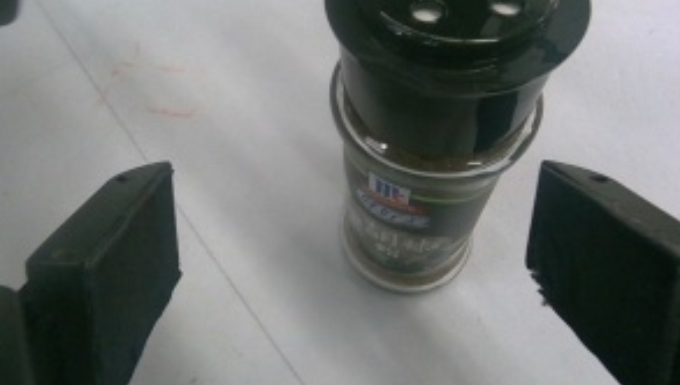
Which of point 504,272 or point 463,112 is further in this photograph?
point 504,272

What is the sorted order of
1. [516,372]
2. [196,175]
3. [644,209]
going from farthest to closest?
[196,175]
[516,372]
[644,209]

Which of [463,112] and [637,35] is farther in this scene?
[637,35]

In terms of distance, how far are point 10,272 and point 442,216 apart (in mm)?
149

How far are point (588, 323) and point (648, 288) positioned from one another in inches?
0.63

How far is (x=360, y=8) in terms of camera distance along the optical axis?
0.259 ft

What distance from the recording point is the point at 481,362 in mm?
152

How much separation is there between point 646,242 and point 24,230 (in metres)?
0.187

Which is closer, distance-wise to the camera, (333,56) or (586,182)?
(586,182)

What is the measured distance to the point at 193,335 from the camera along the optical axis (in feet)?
0.516

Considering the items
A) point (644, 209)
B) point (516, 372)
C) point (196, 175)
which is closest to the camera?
point (644, 209)

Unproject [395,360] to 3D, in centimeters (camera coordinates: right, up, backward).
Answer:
(1.6, -4.9, -15.3)

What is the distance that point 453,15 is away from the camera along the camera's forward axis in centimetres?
7.7

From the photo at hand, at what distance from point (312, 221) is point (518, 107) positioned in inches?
4.00

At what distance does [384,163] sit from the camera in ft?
0.324

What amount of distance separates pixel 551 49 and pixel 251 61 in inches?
6.05

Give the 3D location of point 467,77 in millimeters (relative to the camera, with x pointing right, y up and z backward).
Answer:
(19, 17, -77)

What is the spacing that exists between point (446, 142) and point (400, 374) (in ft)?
0.285

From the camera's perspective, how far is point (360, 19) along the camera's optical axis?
0.264ft

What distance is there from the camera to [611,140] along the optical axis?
0.187 m

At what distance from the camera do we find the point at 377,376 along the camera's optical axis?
151 mm

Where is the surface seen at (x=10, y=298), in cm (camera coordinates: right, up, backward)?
(-4.1, -1.3, -6.1)

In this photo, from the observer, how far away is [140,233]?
7.7 centimetres
